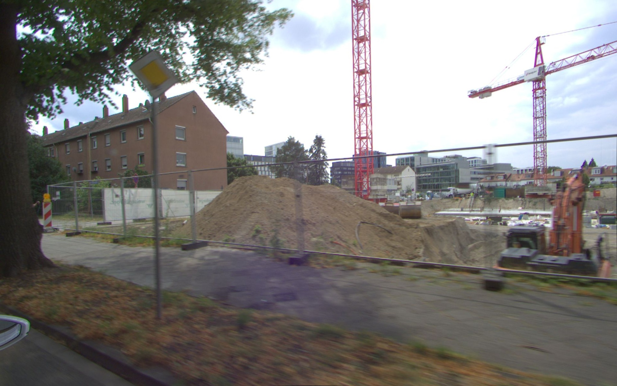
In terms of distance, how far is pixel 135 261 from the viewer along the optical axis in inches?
273

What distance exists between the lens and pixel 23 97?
5168 mm

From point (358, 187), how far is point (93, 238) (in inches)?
1510

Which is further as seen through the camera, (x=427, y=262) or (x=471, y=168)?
(x=427, y=262)

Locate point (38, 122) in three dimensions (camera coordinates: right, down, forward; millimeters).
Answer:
(-5726, -1562, 6687)

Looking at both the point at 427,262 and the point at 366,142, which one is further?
the point at 366,142

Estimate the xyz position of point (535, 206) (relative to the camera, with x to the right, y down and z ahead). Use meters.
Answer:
(42.02, 1.34, 58.43)

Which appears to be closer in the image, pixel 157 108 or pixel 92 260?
pixel 157 108

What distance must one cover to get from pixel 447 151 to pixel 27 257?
24.7ft

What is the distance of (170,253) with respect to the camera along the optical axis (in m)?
7.68

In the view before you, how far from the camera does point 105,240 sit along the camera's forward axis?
34.0ft

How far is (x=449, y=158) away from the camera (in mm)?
4879

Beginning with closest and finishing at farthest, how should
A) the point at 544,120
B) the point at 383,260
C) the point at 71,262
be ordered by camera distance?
the point at 71,262
the point at 383,260
the point at 544,120

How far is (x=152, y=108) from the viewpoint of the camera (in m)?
3.62

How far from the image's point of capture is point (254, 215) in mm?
13789

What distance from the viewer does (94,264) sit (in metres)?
6.80

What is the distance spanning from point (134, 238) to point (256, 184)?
753cm

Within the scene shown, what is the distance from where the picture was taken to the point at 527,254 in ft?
33.0

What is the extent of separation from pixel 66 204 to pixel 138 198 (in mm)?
16892

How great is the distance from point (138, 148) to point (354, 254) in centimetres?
2920

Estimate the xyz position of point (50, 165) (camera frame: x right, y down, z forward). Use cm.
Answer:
(-2368, -296, 2892)

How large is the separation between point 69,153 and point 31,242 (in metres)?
45.9

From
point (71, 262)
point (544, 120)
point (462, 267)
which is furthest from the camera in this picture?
point (544, 120)
